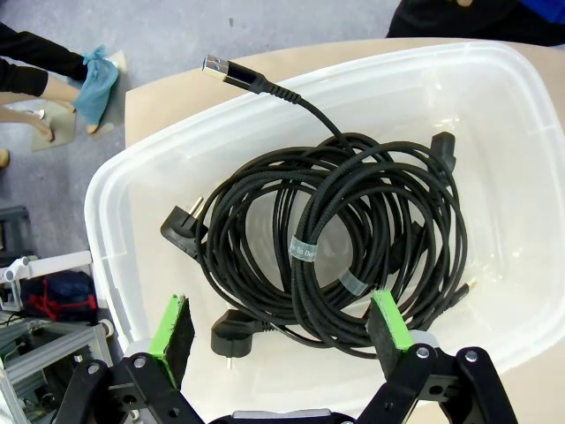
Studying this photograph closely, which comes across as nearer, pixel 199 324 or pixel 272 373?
pixel 272 373

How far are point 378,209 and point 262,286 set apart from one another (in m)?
0.10

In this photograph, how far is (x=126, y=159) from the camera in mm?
196

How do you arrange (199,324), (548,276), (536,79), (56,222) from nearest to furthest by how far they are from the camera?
(536,79), (548,276), (199,324), (56,222)

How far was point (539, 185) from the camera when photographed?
17.6 centimetres

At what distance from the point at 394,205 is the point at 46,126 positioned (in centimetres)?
184.1

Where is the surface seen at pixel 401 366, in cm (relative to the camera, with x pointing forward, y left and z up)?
(8.6, -3.7, -4.5)

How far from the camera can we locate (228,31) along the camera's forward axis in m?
1.21

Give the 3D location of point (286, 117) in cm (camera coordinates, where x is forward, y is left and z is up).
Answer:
(20.5, -0.3, 6.6)

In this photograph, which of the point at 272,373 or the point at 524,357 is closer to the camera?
the point at 524,357

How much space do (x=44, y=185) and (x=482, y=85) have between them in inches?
75.65

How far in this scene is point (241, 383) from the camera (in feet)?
0.81

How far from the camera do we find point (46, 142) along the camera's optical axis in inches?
55.91

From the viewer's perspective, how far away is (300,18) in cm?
114.7

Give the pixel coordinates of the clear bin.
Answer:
(116, 239)

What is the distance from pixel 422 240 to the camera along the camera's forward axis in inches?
8.86

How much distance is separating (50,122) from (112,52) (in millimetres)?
539

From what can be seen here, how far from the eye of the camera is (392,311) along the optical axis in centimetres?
11.8
